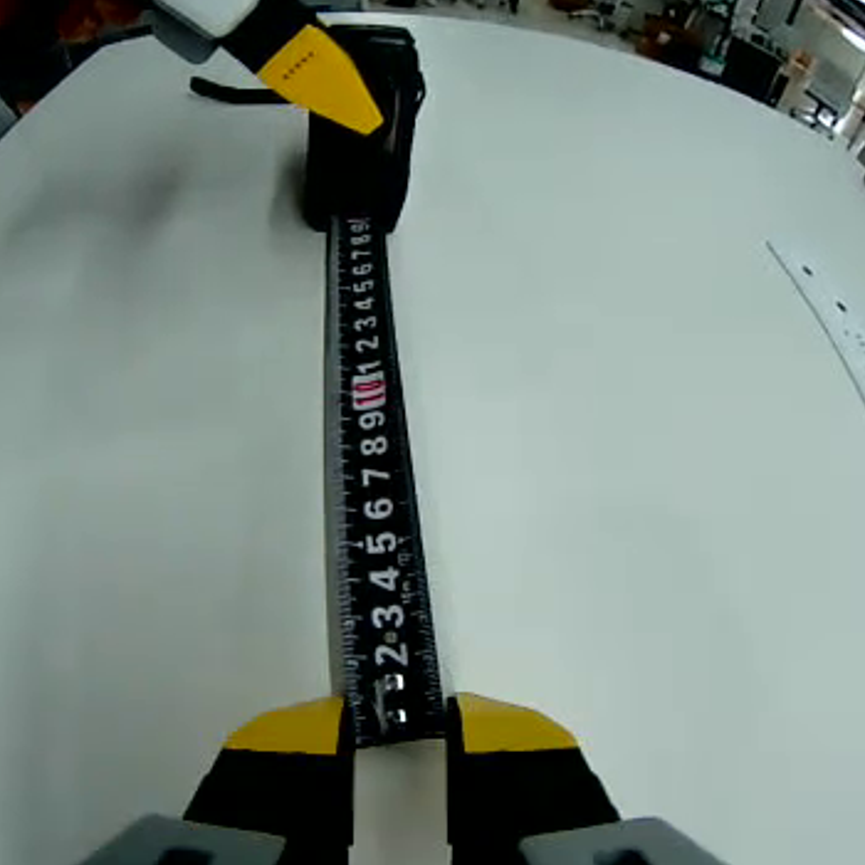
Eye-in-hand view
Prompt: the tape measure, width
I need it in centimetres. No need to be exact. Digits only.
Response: 2

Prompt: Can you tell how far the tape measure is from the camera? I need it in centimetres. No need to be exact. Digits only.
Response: 13

